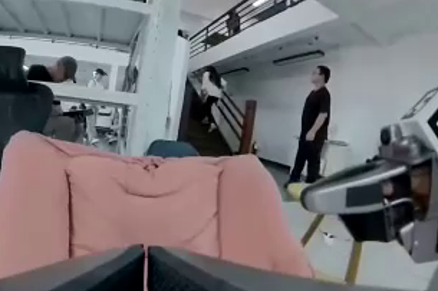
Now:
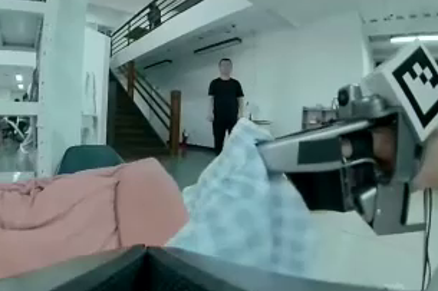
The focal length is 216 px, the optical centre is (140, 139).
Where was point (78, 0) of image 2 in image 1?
[174, 4]
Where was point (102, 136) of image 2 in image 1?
[174, 137]
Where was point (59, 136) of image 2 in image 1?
[147, 129]
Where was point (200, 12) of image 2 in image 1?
[282, 21]
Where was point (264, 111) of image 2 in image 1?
[343, 131]
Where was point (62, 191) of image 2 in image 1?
[176, 170]
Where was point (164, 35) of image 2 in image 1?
[243, 42]
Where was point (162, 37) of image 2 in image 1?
[241, 45]
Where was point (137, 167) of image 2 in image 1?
[238, 160]
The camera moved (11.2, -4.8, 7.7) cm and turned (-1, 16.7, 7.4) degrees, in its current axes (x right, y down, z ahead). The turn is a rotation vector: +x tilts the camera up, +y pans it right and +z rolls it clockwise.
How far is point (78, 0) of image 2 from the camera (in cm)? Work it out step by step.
In image 1: (174, 4)
Lens distortion: too large to triangulate
Depth ≈ 127.7 cm
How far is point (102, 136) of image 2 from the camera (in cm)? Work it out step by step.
In image 1: (174, 137)
Lens distortion: small
Without the rotation = (174, 137) rotated by (1, -16.7, -7.4) degrees = (110, 133)
Parallax in x = 110 - 102 = 8 px, too small to triangulate
Depth ≈ 363.8 cm
